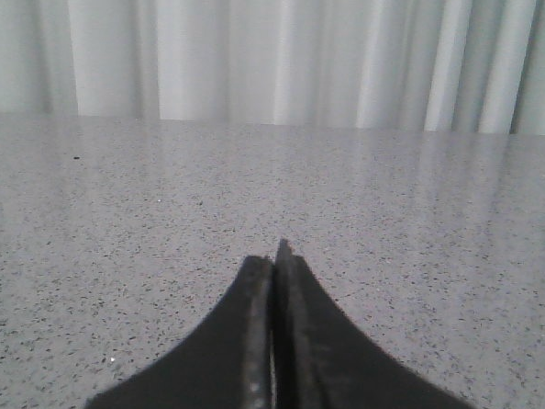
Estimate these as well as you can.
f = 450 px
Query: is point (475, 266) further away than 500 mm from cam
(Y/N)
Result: N
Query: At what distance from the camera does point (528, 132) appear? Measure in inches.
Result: Point (528, 132) sits about 28.2 in away.
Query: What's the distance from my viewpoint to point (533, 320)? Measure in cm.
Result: 26.6 cm, roughly.
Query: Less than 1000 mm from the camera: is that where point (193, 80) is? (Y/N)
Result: Y
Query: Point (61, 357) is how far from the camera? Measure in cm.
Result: I'd say 22.9 cm.
